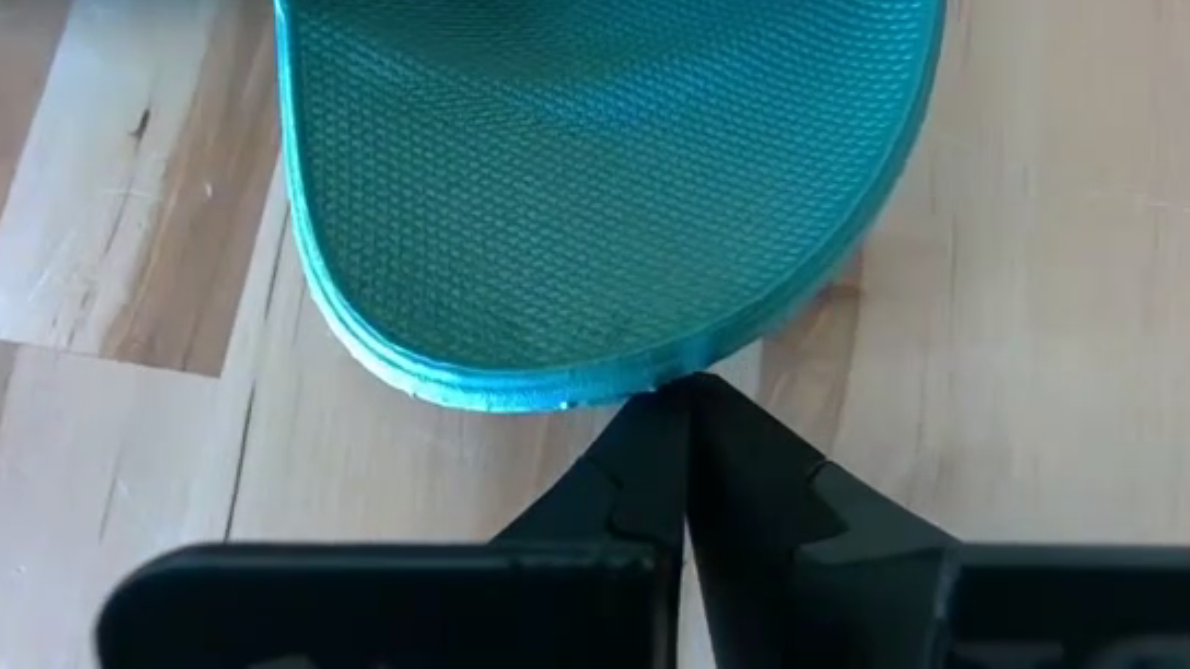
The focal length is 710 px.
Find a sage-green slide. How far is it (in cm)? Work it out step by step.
Location: (604, 143)
Edges: (285, 147), (911, 147)
Span in pixels = 911 - 285 = 626 px
Physical span ~ 9.8 cm
Distance = focal length * physical span / span in pixels = 710 * 9.8 / 626 = 11.1 cm
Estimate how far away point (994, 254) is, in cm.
12.5
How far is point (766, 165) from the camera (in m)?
0.111
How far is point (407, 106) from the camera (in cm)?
11.3
